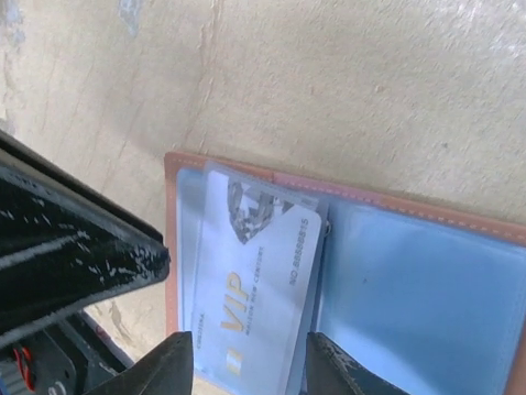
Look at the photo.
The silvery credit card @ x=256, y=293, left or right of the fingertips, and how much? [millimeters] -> right 3
